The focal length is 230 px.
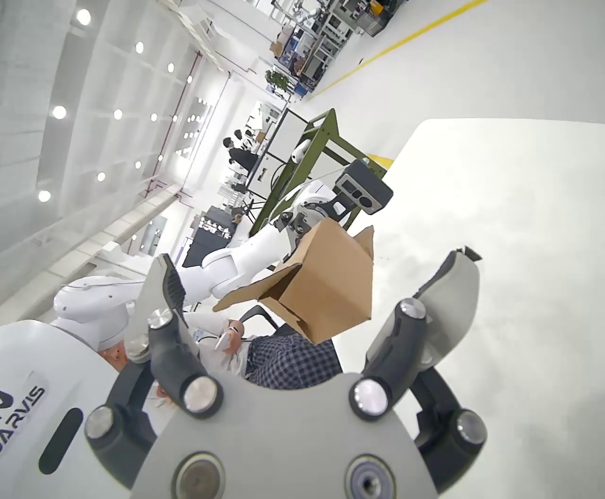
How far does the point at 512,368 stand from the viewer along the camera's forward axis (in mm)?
257

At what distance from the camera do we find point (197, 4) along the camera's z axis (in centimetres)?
416.5

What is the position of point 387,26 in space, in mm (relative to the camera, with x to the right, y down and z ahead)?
(1178, -2854, 2741)

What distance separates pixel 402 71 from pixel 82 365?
2.785 meters

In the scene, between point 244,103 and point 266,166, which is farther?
point 244,103

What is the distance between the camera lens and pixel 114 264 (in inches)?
190.39

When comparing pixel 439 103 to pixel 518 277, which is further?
pixel 439 103

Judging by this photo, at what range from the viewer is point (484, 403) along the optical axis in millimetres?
266

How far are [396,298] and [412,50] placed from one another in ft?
8.544

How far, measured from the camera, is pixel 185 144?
6194mm

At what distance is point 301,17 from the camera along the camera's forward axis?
13.682ft

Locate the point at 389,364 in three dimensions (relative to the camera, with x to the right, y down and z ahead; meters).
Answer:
(0.026, 0.036, 0.064)

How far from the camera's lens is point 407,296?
43.4cm

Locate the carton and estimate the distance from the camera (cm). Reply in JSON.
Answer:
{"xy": [331, 284], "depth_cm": 21.0}

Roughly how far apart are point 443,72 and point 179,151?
660.2 cm

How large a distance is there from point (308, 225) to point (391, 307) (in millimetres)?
270

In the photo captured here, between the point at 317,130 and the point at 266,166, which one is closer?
the point at 317,130

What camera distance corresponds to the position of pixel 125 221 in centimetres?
535.9
